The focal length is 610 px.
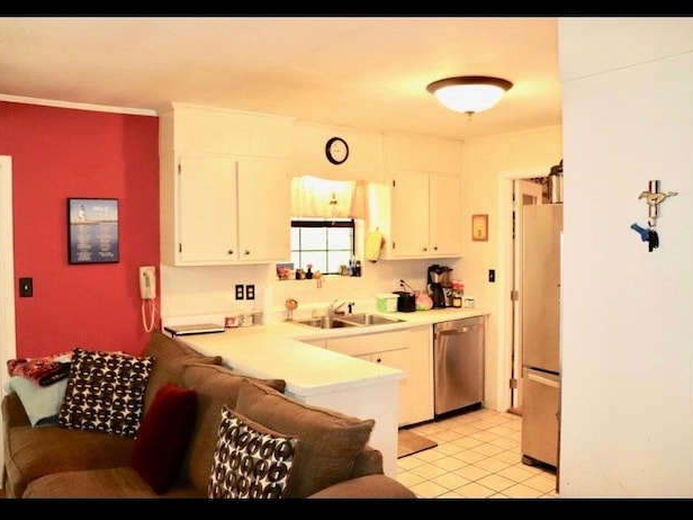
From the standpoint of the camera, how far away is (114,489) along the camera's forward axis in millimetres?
2517

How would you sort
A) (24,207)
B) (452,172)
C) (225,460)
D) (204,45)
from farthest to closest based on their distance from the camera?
1. (452,172)
2. (24,207)
3. (204,45)
4. (225,460)

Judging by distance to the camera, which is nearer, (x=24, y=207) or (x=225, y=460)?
(x=225, y=460)

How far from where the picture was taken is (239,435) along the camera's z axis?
216 centimetres

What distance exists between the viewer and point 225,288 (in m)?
4.58

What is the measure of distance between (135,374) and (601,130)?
2.61 metres

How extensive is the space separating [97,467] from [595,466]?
2196mm

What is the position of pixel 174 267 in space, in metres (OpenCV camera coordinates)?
(-1.23, 0.05, 4.35)

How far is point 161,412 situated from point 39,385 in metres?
1.07

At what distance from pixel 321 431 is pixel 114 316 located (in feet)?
8.39

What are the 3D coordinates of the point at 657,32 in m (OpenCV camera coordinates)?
(1.14, -0.83, 2.22)

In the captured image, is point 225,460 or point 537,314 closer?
point 225,460

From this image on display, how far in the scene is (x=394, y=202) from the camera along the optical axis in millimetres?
5187

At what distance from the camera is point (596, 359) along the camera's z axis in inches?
96.7

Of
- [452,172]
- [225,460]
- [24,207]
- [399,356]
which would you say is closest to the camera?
[225,460]

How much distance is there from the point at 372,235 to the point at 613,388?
3.03 meters

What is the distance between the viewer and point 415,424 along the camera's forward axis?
4960 millimetres

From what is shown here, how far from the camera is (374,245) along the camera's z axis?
5.19 m

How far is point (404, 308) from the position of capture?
5351 mm

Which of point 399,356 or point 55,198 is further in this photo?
point 399,356

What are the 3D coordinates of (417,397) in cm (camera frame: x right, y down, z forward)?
(58, 112, 494)

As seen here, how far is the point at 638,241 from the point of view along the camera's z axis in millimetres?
2322

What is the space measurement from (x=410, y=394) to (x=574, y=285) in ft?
8.43
